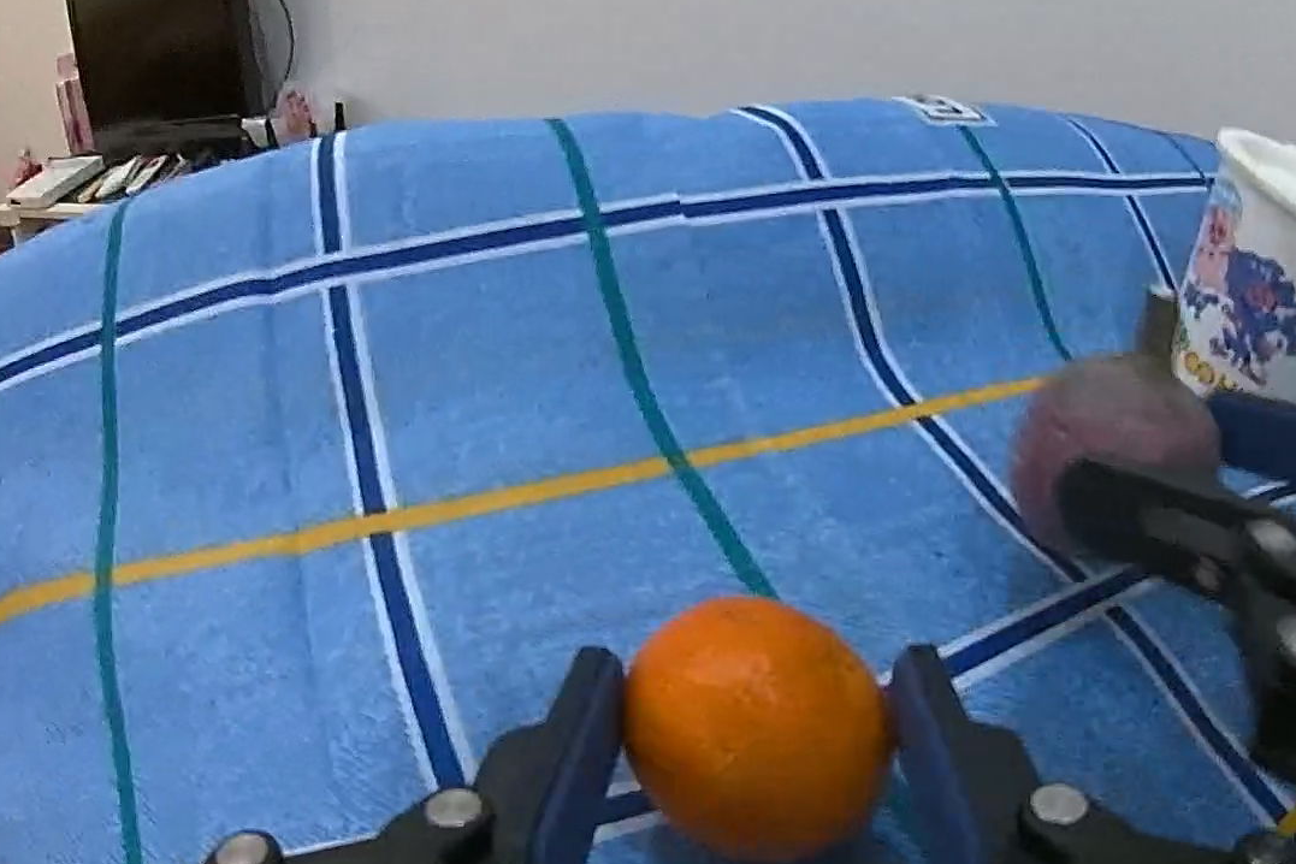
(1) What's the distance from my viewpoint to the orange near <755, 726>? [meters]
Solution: 0.10 meters
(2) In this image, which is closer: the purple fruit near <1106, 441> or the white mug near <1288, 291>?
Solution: the purple fruit
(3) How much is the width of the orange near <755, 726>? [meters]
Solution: 0.04 meters
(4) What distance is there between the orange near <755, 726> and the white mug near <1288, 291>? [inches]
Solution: 8 inches
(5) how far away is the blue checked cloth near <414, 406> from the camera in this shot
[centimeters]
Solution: 17 centimeters
